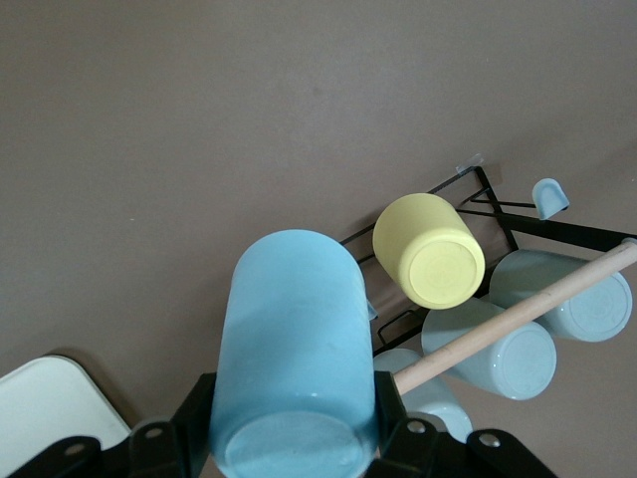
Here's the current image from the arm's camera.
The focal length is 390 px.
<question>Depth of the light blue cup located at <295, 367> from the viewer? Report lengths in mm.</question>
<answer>128</answer>
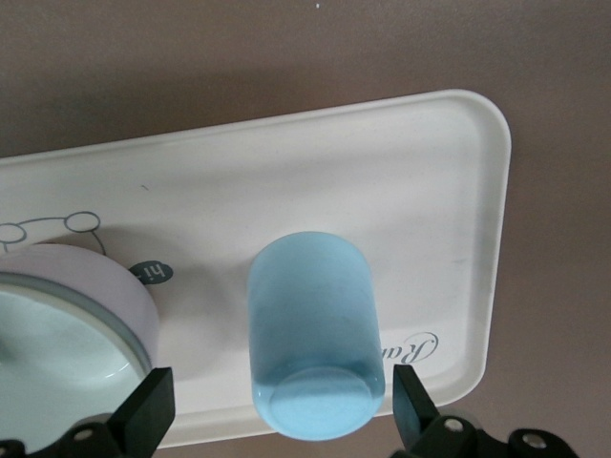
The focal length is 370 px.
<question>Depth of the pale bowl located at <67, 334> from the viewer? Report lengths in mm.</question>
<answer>211</answer>
